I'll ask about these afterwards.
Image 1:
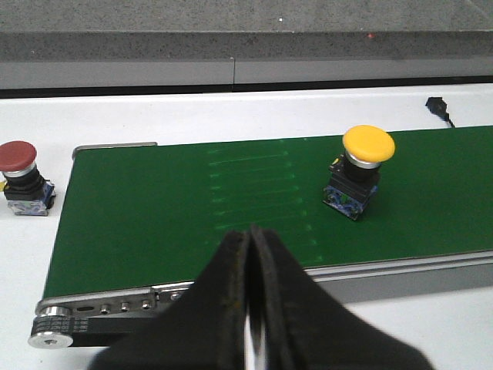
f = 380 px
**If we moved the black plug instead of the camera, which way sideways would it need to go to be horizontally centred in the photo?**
left

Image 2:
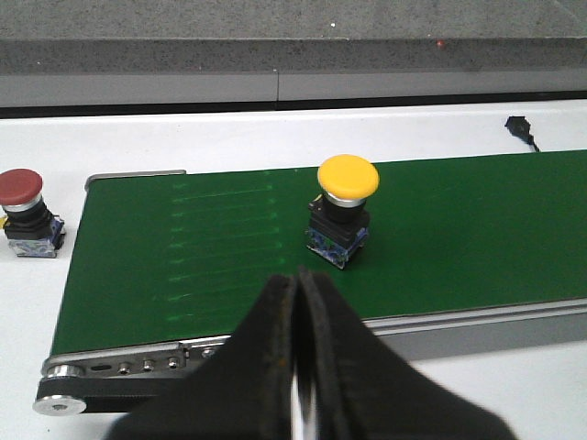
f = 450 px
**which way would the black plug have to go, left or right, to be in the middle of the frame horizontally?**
left

